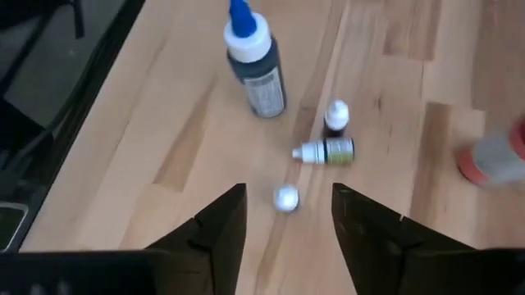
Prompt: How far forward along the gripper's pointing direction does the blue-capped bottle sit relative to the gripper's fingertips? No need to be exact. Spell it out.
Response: Eighty-four millimetres

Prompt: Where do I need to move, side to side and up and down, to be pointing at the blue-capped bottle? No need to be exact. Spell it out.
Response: Left: seventeen millimetres, up: forty-nine millimetres

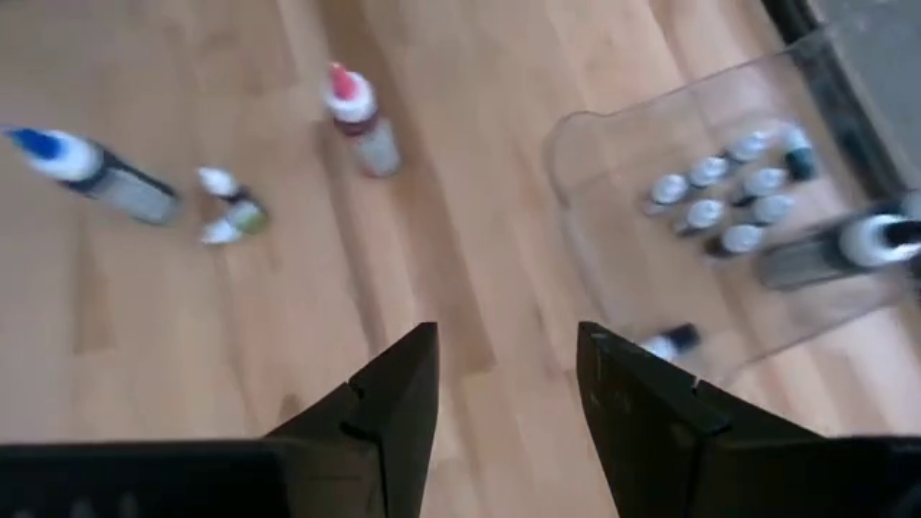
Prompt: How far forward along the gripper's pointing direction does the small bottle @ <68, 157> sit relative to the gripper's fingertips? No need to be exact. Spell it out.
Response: One hundred eighty-six millimetres

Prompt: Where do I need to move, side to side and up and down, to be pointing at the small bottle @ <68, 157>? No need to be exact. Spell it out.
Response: Left: two hundred fifty millimetres, up: sixteen millimetres

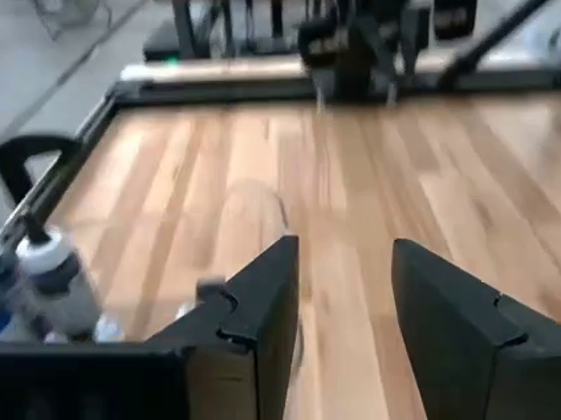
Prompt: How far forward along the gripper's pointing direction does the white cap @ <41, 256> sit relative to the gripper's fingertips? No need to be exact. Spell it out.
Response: One hundred forty-six millimetres

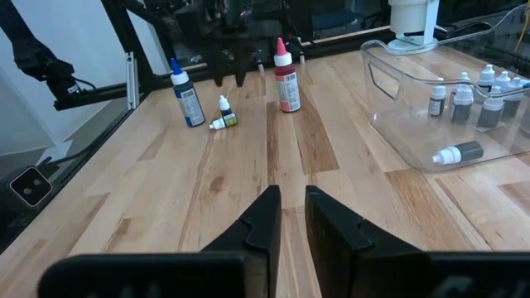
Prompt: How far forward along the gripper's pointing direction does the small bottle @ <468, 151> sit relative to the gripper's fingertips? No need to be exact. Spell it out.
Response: One hundred sixty-two millimetres

